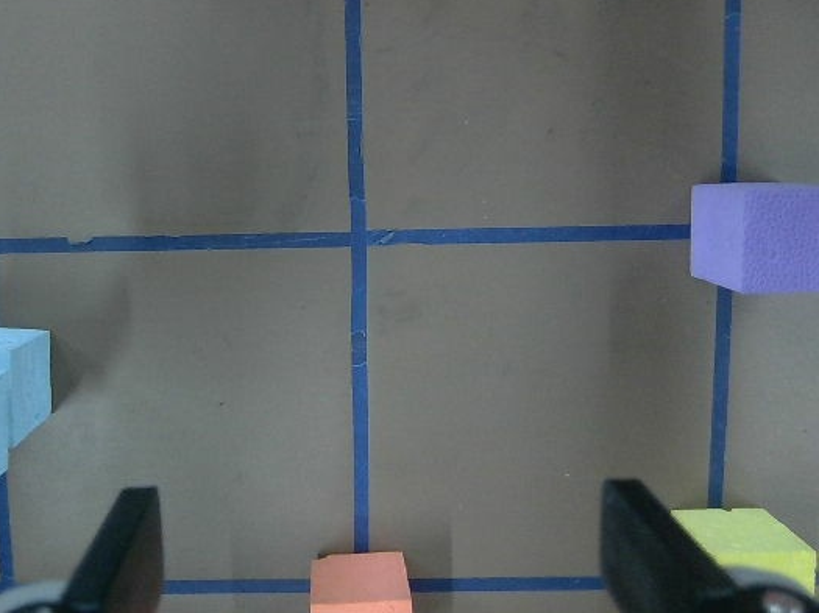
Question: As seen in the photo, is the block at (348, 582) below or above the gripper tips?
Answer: below

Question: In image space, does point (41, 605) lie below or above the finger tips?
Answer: below

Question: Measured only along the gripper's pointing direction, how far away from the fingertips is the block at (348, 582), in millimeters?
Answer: 278 millimeters

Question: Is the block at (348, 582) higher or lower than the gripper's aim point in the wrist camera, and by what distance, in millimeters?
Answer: 191 millimeters down

